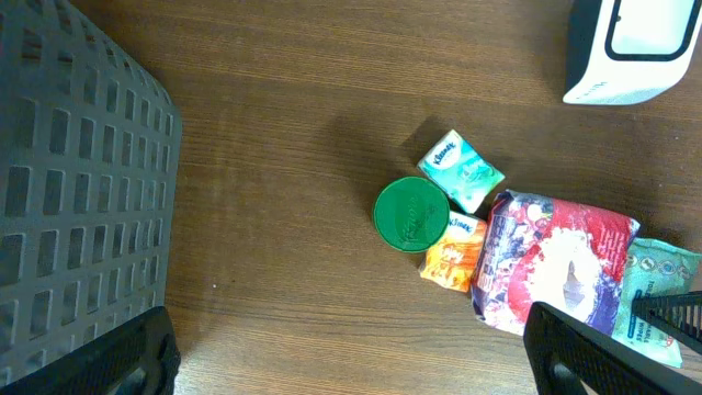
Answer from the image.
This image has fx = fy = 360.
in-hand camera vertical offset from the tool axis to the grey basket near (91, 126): up: 0.008 metres
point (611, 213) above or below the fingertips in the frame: above
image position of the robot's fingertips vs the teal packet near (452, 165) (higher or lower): lower
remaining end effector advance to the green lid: 0.203 metres
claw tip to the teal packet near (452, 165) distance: 0.292 metres
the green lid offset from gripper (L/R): right: 0.050 metres
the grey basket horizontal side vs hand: left
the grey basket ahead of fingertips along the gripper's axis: 0.174 metres
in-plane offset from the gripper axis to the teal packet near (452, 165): right: 0.101 metres / down: 0.056 metres
